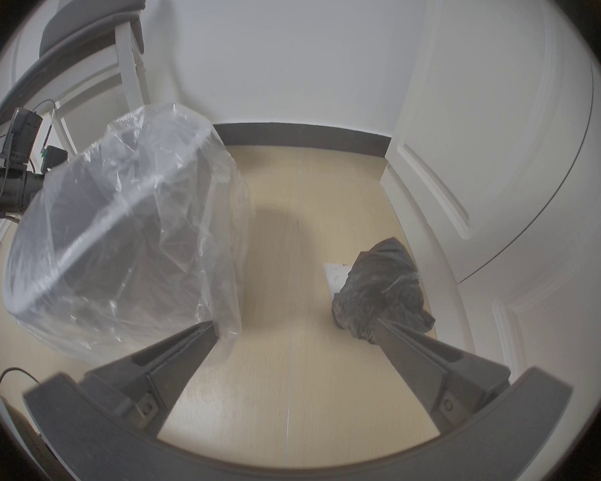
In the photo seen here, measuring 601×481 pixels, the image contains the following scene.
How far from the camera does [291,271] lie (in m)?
0.305

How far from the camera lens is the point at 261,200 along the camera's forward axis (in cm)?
41.1

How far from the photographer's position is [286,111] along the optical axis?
1.705ft

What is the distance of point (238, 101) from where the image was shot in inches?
19.00

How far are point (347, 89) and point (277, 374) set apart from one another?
76.4 cm

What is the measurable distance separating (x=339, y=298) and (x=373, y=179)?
1.518 feet

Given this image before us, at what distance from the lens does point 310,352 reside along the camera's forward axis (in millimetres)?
226

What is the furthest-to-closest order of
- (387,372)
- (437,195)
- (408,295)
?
(437,195) > (387,372) > (408,295)

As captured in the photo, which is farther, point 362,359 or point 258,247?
point 258,247

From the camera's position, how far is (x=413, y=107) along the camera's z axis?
0.924ft

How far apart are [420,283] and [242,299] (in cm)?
34.2

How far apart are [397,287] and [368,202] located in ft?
1.168

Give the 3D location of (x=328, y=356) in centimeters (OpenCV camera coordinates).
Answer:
(4.2, 17.1, 22.4)

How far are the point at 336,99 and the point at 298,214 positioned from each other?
1.484 feet

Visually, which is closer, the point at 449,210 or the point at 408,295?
the point at 408,295

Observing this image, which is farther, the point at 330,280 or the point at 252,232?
the point at 252,232

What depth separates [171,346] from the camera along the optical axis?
0.054 meters

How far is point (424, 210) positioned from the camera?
29.1 cm

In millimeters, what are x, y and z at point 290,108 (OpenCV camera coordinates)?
(-32, -465, 510)

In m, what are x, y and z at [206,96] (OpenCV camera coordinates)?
(-0.337, -0.522, 0.450)

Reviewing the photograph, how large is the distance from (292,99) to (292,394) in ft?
2.488

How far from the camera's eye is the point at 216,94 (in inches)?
17.83

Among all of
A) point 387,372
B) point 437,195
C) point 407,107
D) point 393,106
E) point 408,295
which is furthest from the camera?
point 393,106
